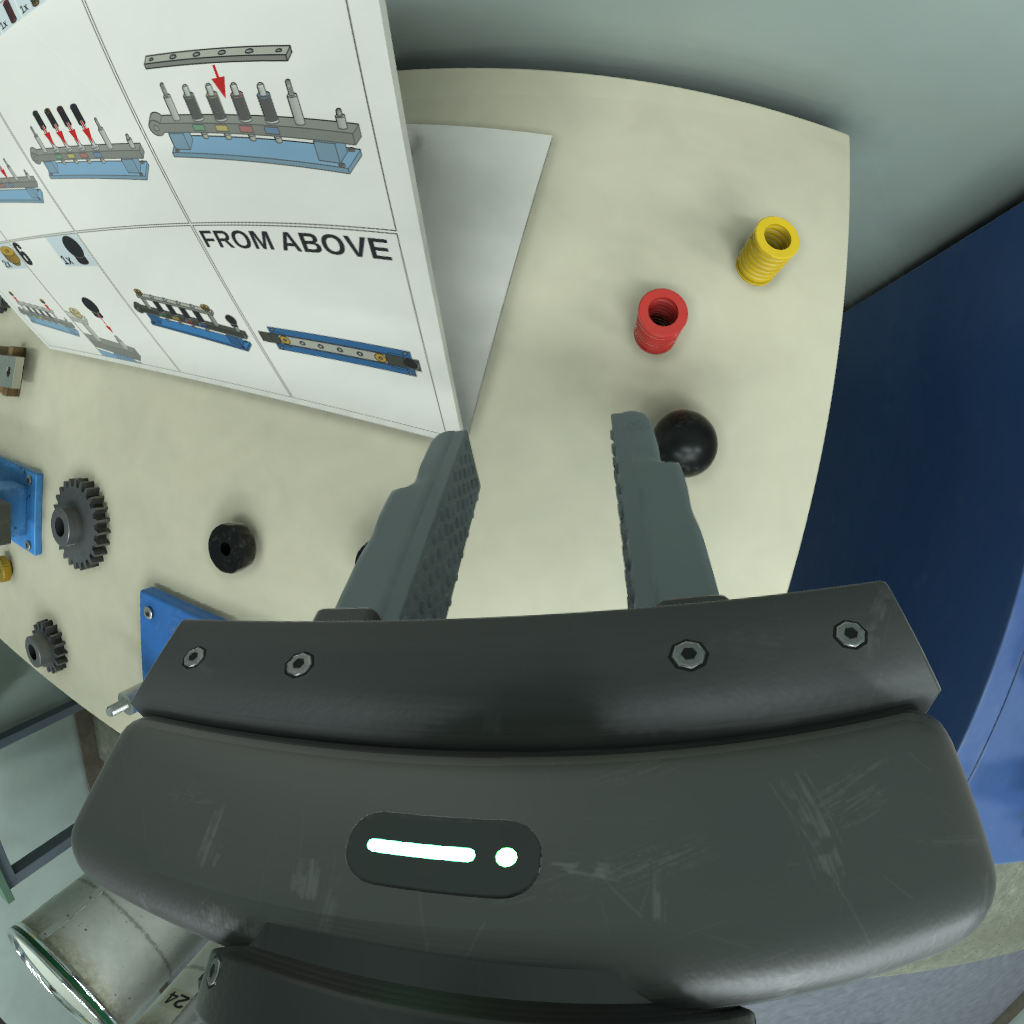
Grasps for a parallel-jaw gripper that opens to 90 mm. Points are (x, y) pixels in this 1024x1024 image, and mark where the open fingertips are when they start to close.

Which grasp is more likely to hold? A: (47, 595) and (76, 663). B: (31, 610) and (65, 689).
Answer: B

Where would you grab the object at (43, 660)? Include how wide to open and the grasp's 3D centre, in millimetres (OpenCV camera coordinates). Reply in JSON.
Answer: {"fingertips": [[36, 614], [65, 678]], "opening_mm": 72, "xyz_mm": [-456, 133, 373]}

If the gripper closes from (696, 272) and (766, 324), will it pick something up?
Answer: No

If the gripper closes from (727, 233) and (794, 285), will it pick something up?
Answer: Yes

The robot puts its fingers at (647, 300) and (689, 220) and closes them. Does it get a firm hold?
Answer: No

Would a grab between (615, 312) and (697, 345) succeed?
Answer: Yes

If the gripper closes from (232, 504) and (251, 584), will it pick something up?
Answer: Yes

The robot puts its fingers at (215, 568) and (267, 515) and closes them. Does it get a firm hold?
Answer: Yes

